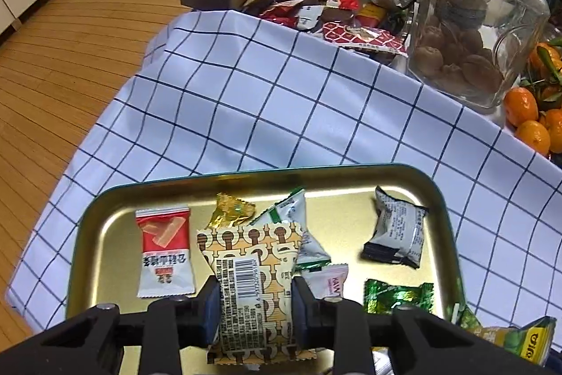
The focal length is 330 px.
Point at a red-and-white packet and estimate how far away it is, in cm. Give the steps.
Position in the image: (164, 255)
Opposite edges: (141, 254), (190, 252)
Apparent span = √((190 − 141)² + (254 − 252)²) = 49 px
Real span ≈ 4.2 cm
Depth = focal length × real span ÷ apparent span = 330 × 4.2 ÷ 49 = 28.3 cm
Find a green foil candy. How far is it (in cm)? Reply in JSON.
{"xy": [398, 295], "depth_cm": 23.3}
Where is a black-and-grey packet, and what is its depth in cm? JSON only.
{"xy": [396, 235], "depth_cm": 23.9}
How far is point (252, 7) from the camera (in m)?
0.361
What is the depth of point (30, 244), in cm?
30.0
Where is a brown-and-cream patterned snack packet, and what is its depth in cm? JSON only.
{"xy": [251, 268], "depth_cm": 15.0}
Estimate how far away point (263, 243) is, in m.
0.155
